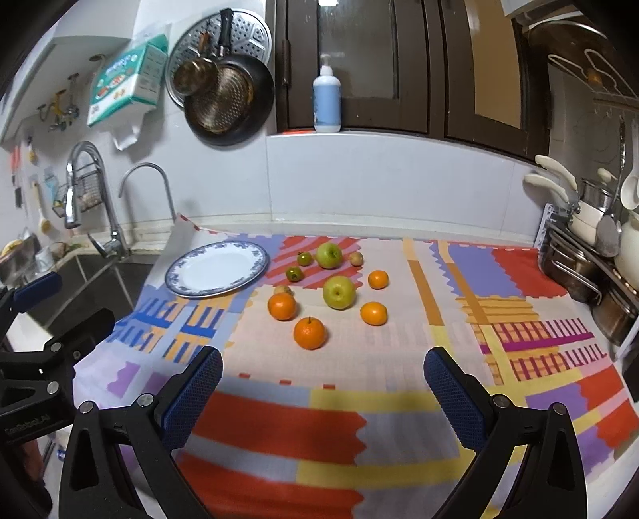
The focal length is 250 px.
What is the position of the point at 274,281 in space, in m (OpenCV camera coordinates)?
(-0.086, 0.012, 0.434)

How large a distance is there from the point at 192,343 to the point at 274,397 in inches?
5.88

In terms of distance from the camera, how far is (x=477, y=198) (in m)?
0.481

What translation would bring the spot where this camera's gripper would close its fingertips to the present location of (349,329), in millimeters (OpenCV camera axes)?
(35, 38, 202)

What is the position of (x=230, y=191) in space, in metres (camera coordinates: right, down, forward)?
(-0.227, -0.203, 0.549)

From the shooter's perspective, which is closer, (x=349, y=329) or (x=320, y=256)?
(x=349, y=329)

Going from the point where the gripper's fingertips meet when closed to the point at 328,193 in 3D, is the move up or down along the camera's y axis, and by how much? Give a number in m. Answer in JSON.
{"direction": "up", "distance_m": 0.218}

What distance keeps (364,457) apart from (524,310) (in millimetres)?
384

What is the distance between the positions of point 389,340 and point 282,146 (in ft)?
1.448

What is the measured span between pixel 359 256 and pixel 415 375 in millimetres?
259

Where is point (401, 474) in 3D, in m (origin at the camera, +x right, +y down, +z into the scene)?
(0.072, 0.182, 0.160)

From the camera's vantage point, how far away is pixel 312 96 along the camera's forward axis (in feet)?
1.524

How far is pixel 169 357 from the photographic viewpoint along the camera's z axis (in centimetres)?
27.5

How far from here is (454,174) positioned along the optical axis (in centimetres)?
46.3

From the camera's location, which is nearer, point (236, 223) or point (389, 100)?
point (389, 100)

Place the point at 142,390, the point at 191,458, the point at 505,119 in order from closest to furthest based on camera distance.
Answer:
1. the point at 191,458
2. the point at 142,390
3. the point at 505,119

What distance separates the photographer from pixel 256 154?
49.4 cm

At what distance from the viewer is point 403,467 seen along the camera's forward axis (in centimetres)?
16.7

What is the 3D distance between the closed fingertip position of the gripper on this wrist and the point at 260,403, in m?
0.161

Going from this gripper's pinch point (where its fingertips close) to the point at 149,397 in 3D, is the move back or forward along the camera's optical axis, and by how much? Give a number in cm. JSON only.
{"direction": "back", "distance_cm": 6.7}

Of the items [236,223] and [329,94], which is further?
[236,223]

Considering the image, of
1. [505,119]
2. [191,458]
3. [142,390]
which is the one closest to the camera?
[191,458]

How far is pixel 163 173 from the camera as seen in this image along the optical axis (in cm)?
43.2

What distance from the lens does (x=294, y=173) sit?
0.512 metres

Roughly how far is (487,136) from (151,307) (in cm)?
83.1

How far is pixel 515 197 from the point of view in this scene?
0.456m

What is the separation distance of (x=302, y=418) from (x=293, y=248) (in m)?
0.386
